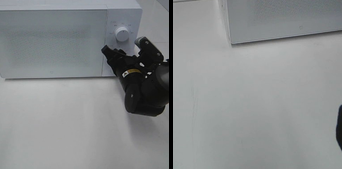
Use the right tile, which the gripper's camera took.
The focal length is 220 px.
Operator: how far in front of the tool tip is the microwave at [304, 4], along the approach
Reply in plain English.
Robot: Something like 40.1 centimeters.
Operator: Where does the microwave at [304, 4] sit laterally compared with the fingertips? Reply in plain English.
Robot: 12.5 centimeters to the right to line up with the microwave at [304, 4].
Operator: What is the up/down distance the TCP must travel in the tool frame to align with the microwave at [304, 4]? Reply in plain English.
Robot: About 3.5 centimeters up.
